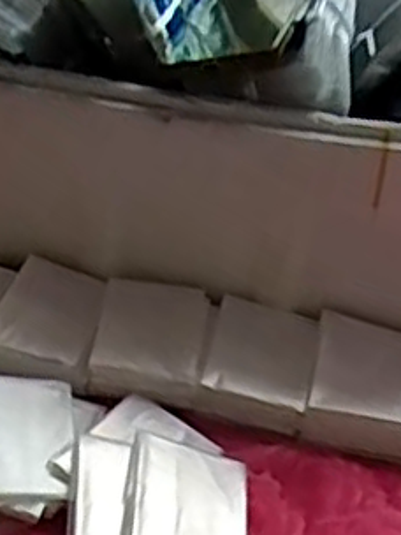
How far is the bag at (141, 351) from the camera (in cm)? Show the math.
Opposite edges: (161, 283), (145, 396)
Actual span ≈ 7.1 cm
Span in the image = √((161 - 145)² + (396 - 283)²) = 114 px
Focal length ≈ 1010 px
Distance = focal length · actual span / span in the image = 1010 · 7.1 / 114 = 62.9 cm
